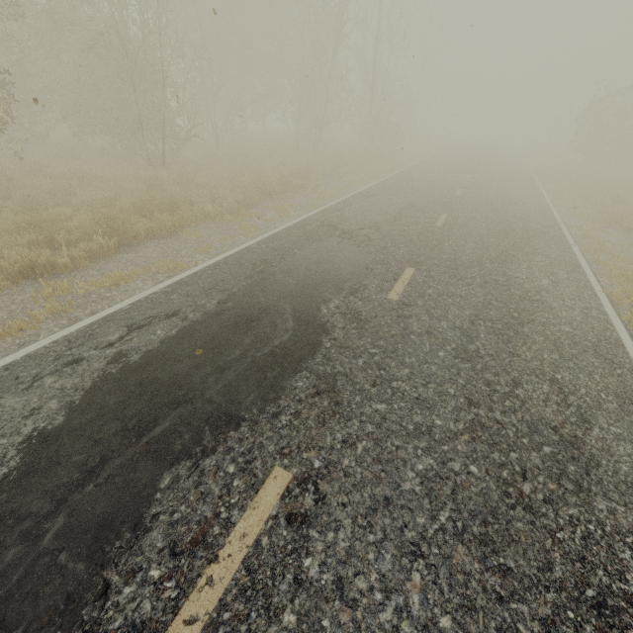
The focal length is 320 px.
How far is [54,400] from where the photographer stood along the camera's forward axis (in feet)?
10.7

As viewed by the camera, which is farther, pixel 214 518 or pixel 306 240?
pixel 306 240

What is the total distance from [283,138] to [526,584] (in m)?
30.1

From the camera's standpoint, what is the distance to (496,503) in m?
2.68

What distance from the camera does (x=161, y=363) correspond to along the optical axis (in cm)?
379

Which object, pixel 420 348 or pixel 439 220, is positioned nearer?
pixel 420 348

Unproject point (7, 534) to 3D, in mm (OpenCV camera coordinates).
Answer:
(-2186, 1542, 2238)

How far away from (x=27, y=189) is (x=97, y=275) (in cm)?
575

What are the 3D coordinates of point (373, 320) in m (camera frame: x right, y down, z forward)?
(0.86, 0.07, 4.80)

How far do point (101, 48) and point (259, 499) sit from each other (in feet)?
54.6

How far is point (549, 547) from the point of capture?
8.04ft

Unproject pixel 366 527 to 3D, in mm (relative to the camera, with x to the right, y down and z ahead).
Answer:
(384, 1625, 2436)

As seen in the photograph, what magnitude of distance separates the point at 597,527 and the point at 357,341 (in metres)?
2.84

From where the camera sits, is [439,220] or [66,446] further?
[439,220]

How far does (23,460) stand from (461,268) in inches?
286

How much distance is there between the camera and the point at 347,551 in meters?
2.29

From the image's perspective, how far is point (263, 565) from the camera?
2184 millimetres

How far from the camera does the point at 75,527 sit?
230 cm

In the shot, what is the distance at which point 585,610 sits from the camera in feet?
7.06

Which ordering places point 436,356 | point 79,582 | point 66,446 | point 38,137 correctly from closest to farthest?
point 79,582
point 66,446
point 436,356
point 38,137

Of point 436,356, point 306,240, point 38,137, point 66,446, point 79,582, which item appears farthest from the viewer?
point 38,137

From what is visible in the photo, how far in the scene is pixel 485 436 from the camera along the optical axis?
127 inches
